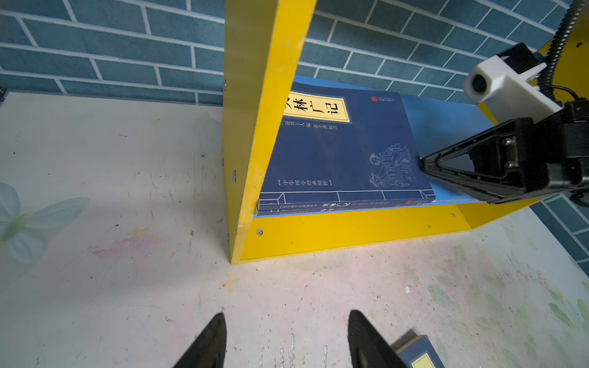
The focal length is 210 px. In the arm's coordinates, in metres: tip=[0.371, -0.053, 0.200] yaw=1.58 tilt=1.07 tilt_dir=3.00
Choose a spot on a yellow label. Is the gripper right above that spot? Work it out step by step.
Yellow label: at (309, 106)
Spot straight below the gripper: (241, 338)
Error right in the image ~ 0.030 m
Error up in the image ~ 0.179 m
Image right, in the arm's axes = (cos(yaw), sin(yaw)) = (cos(1.58), sin(1.58)) = (-0.009, 1.000)
Image up, in the arm's axes = (-sin(yaw), cos(yaw)) = (-1.000, -0.009)
Move = error right * image right + error up * image up = 0.030 * (-0.009, 1.000) + 0.179 * (-1.000, -0.009) = (-0.179, 0.028) m
New position = tip + move = (0.371, -0.053) + (-0.179, 0.028) = (0.192, -0.025) m
Length of the move = sqrt((-0.179)**2 + 0.028**2) = 0.181 m
Lined up (within 0.02 m)? 0.181 >= 0.02, so no
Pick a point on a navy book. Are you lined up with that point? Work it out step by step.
Navy book: at (344, 160)
Spot straight below the gripper: (241, 338)
Error right in the image ~ 0.064 m
Error up in the image ~ 0.126 m
Image right, in the arm's axes = (cos(yaw), sin(yaw)) = (cos(1.58), sin(1.58)) = (-0.009, 1.000)
Image up, in the arm's axes = (-sin(yaw), cos(yaw)) = (-1.000, -0.009)
Move = error right * image right + error up * image up = 0.064 * (-0.009, 1.000) + 0.126 * (-1.000, -0.009) = (-0.127, 0.063) m
New position = tip + move = (0.371, -0.053) + (-0.127, 0.063) = (0.244, 0.010) m
Length of the move = sqrt((-0.127)**2 + 0.063**2) = 0.142 m
Lined up (within 0.02 m)? 0.142 >= 0.02, so no
